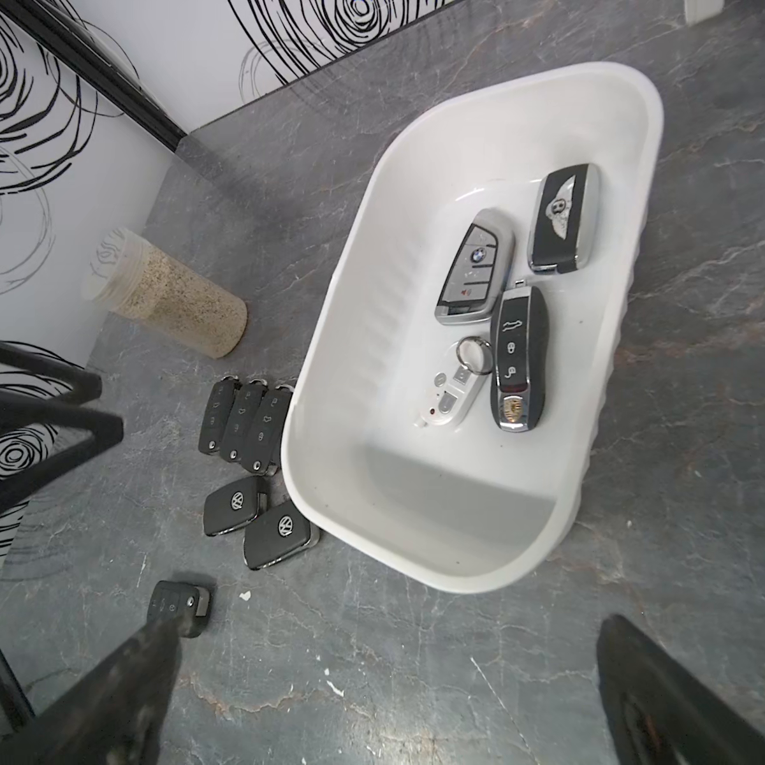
Of the black flip key at (238, 503) or the long black chrome-tipped car key at (523, 320), which one would someone be wrong to call the one on the right in this photo?
A. the long black chrome-tipped car key
B. the black flip key
-> B
When laying out callouts, which side of the long black chrome-tipped car key at (523, 320), right or left, is farther from the gripper?
A. right
B. left
-> A
If the camera wanted to lean toward the black flip key at (238, 503), which way would it lean, right or left?
A. right
B. left
-> B
If the items were numbered upward starting from the bottom of the picture, which of the long black chrome-tipped car key at (523, 320) or the black flip key at (238, 503) gets the smaller number?
A. the black flip key
B. the long black chrome-tipped car key
-> A
